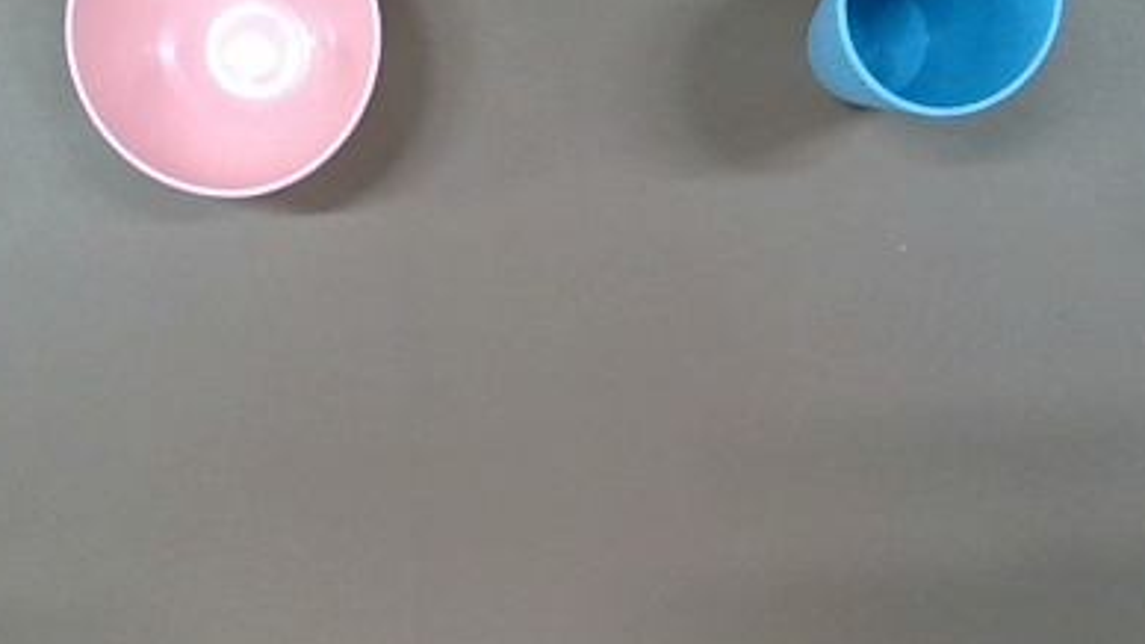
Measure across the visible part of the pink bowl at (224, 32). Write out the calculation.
True size ~ 13.5 cm
Opposite edges: (66, 32), (379, 32)
Size in pixels = 379 - 66 = 313 px
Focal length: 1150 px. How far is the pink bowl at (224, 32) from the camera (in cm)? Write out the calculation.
Depth = focal length * true size / size in pixels = 1150 * 13.5 / 313 = 49.6 cm
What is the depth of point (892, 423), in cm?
55.2
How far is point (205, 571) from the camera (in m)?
0.578
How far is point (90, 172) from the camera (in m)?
0.550
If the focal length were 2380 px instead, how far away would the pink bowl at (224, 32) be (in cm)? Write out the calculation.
Depth = focal length * true size / size in pixels = 2380 * 13.5 / 313 = 102.7 cm
